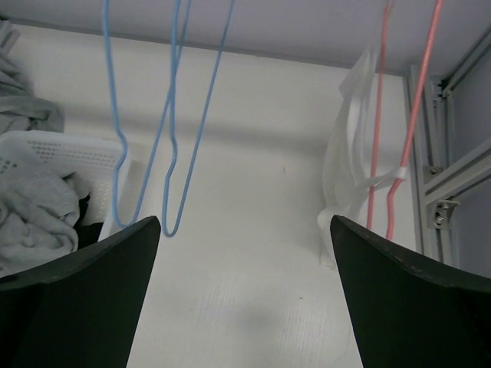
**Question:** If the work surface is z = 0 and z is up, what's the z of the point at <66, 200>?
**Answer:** Approximately 88 millimetres.

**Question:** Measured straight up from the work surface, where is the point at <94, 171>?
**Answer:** Approximately 23 millimetres.

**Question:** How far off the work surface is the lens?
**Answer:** Approximately 550 millimetres.

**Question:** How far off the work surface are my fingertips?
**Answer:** Approximately 405 millimetres.

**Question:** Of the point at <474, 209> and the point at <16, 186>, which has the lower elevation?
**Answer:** The point at <474, 209>.

